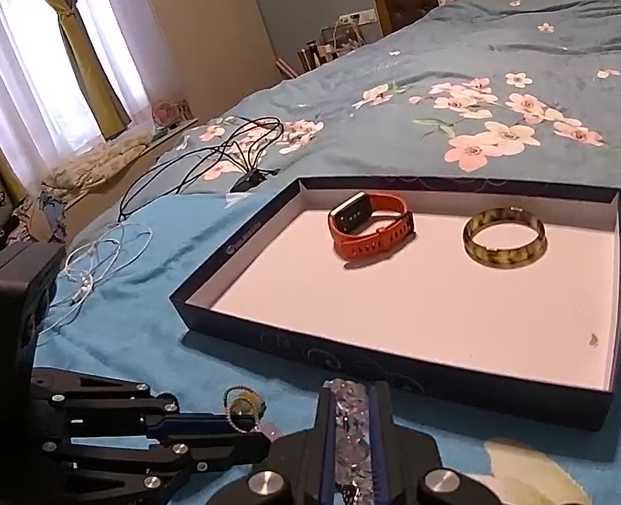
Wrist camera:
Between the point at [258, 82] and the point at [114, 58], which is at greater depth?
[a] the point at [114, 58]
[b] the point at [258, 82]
b

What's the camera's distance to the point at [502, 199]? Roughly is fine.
0.3 m

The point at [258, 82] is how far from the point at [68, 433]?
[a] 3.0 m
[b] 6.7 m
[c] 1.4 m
a

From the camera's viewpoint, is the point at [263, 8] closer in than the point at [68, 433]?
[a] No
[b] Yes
a

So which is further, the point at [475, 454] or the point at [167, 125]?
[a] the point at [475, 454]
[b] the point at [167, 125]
b

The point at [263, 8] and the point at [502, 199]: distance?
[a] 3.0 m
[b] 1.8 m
a

